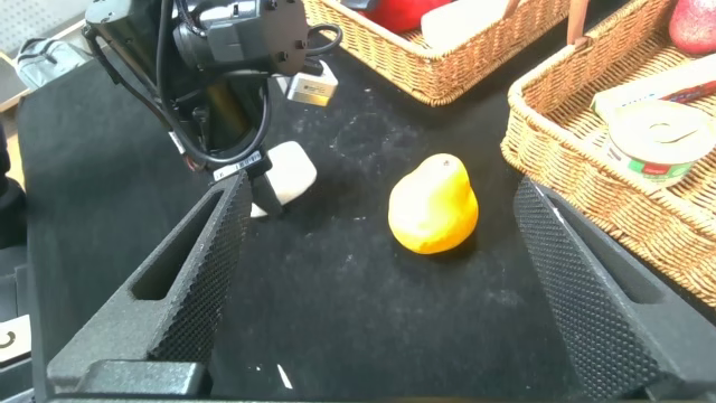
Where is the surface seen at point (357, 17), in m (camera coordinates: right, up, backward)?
(0.002, 0.214, -0.414)

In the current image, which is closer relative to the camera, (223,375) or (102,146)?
(223,375)

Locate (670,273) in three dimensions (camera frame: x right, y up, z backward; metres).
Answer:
(0.225, -0.049, -0.257)

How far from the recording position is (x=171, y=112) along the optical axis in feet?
0.842

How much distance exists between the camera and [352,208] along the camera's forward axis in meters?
0.354

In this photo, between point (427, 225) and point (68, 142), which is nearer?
point (427, 225)

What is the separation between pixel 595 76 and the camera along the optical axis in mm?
362

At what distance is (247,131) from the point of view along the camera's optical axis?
28.6 cm

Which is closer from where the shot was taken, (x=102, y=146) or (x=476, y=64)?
(x=476, y=64)

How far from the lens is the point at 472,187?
0.338 meters

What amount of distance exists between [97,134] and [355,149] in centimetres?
39.8

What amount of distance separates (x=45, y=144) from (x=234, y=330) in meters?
0.473

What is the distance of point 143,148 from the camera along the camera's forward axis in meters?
0.482

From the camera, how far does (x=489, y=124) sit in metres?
0.372

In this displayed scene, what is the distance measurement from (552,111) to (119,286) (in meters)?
0.470

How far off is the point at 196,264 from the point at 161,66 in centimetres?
20.2

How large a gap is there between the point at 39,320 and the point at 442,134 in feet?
1.502

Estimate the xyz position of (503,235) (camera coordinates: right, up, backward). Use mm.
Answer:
(125, -26, -306)

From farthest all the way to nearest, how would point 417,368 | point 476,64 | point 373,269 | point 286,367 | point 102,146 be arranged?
1. point 102,146
2. point 476,64
3. point 373,269
4. point 286,367
5. point 417,368

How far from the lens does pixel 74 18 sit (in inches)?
78.50

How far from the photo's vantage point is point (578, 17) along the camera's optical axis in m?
0.301

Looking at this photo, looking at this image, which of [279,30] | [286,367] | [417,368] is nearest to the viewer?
[279,30]

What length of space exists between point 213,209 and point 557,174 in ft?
0.929
